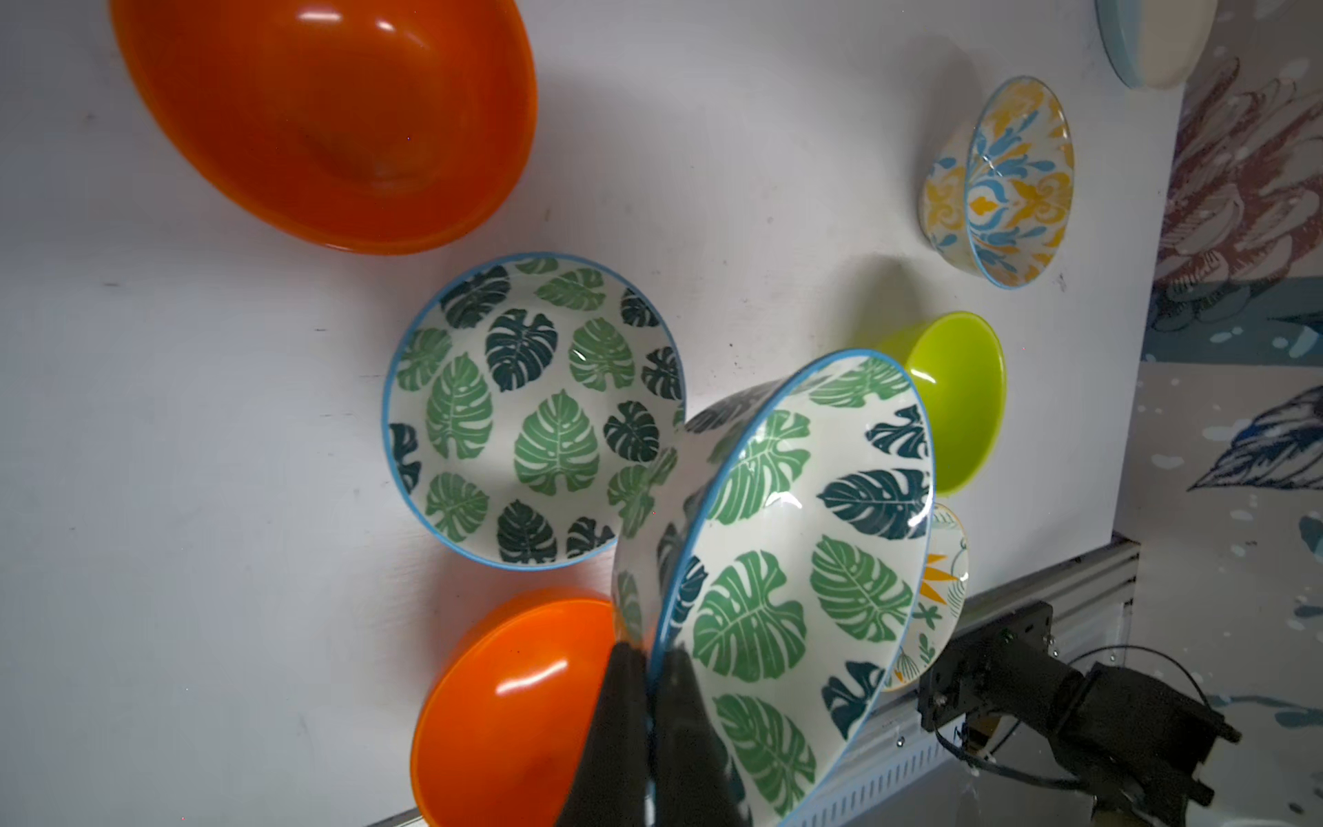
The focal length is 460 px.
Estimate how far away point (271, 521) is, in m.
0.196
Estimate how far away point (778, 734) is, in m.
0.148
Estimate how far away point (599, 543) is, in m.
0.204
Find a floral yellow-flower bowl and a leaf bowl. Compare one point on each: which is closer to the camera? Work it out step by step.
Floral yellow-flower bowl: pixel (999, 187), depth ≈ 34.7 cm
Leaf bowl: pixel (535, 380), depth ≈ 22.5 cm
Depths: 22.5 < 34.7
Answer: leaf bowl
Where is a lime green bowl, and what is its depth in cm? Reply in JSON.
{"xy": [948, 351], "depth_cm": 30.8}
